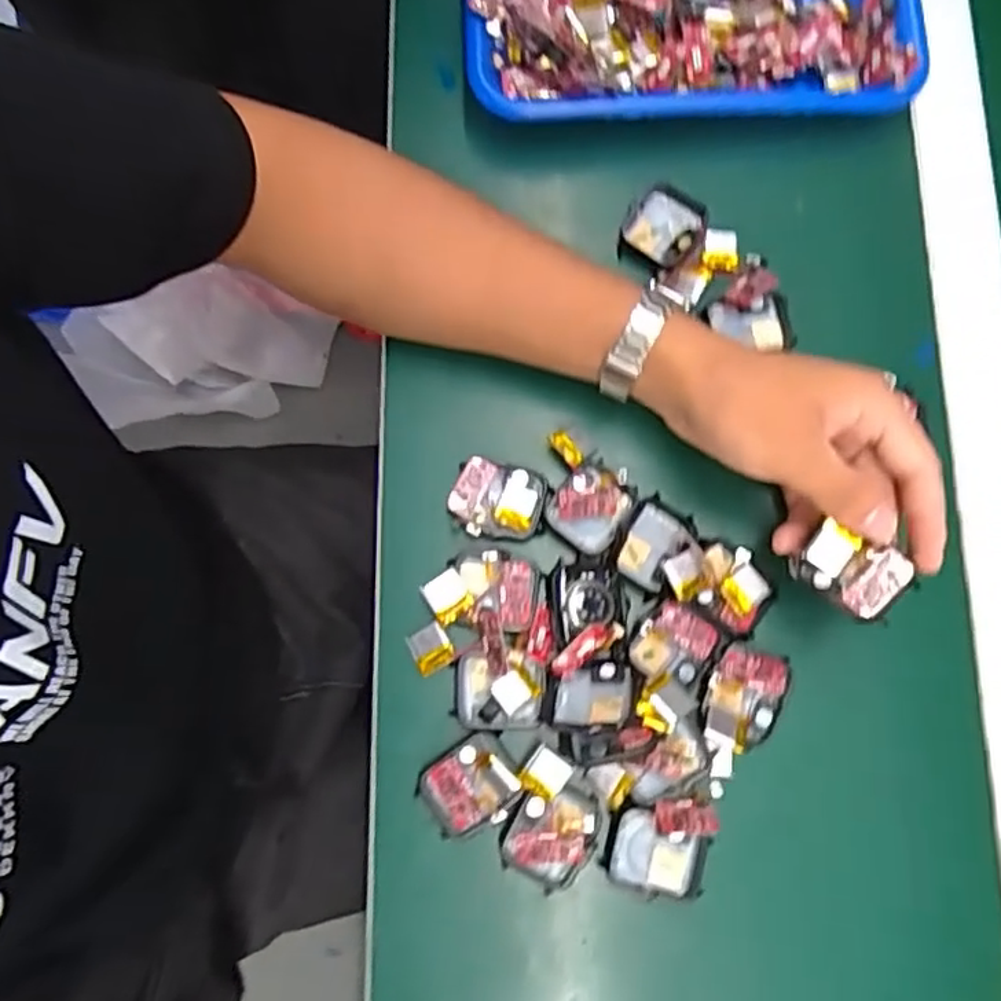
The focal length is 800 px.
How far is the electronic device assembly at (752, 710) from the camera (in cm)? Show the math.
Edges: (762, 651), (713, 777)
True span: about 6.5 cm
Span in pixels = sqrt((762 - 713)^2 + (777 - 651)^2) = 135 px
Distance from the camera = focal length * true span / span in pixels = 800 * 6.5 / 135 = 38.5 cm
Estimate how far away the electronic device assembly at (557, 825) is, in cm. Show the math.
Edges: (571, 764), (507, 868)
True span: about 5.7 cm
Span in pixels = sqrt((571 - 507)^2 + (868 - 764)^2) = 122 px
Distance from the camera = focal length * true span / span in pixels = 800 * 5.7 / 122 = 37.4 cm
